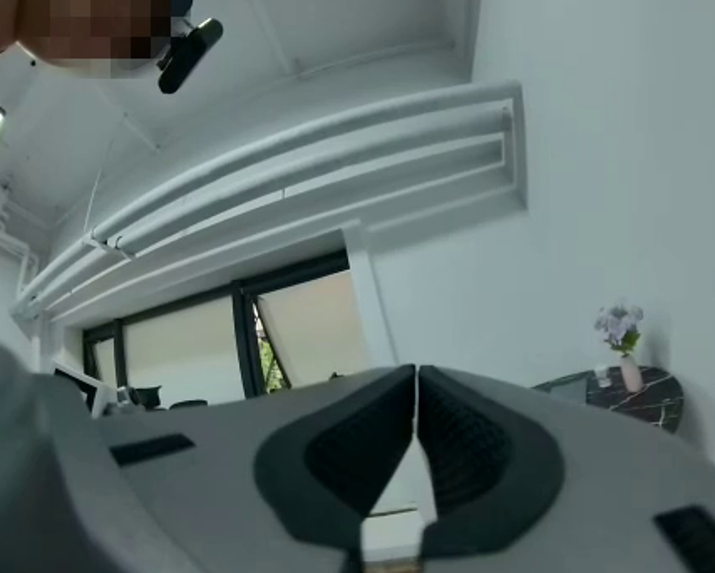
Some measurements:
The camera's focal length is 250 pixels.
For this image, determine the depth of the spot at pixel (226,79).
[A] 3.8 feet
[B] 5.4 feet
[B]
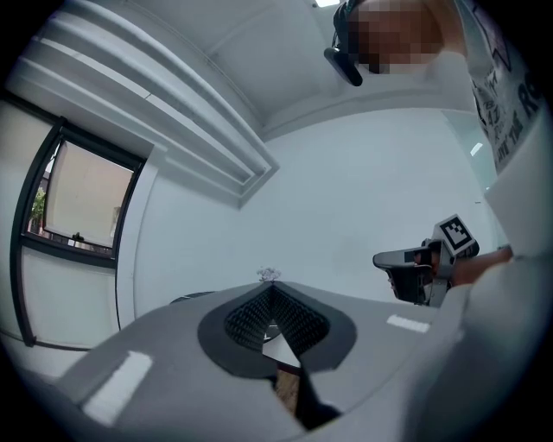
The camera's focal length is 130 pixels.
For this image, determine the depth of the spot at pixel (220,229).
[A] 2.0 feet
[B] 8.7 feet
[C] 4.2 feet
[C]
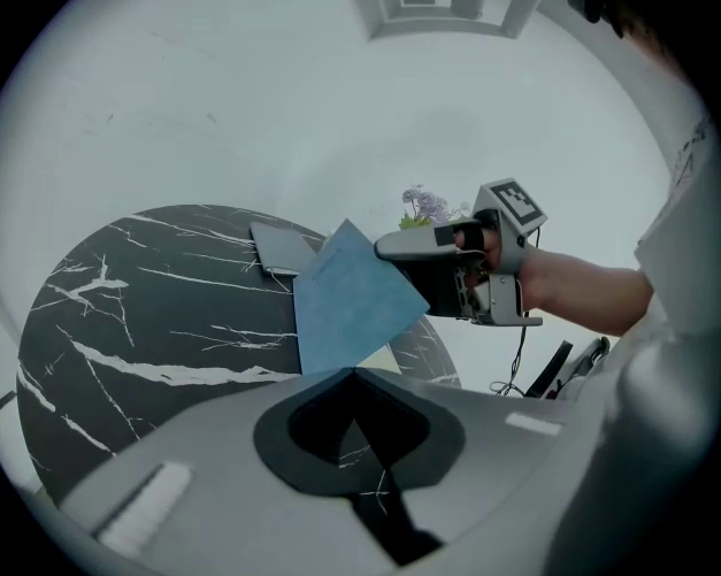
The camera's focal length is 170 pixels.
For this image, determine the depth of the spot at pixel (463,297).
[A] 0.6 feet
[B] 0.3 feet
[A]
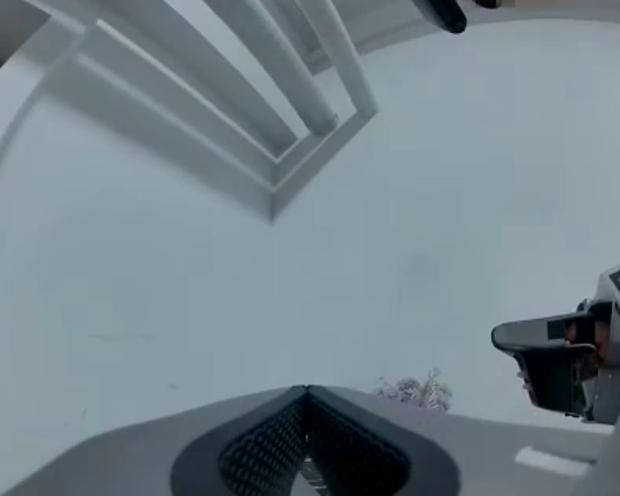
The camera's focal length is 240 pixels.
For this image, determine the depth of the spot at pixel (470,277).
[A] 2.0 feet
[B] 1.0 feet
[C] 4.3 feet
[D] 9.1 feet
[A]
